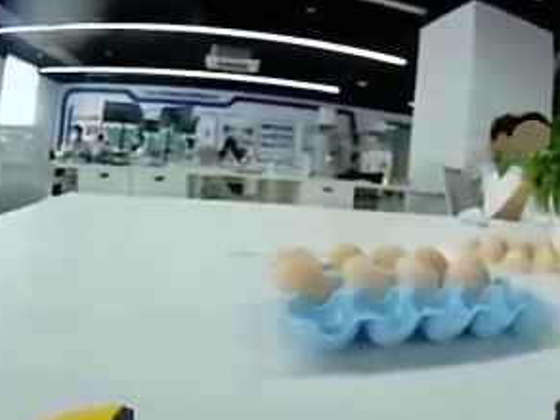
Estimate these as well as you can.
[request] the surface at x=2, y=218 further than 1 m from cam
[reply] no
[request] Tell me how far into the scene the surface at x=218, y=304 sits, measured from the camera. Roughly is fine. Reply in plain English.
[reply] Its depth is about 0.4 m.
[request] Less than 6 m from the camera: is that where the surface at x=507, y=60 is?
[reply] yes
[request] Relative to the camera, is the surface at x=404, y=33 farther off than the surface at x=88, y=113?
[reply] no
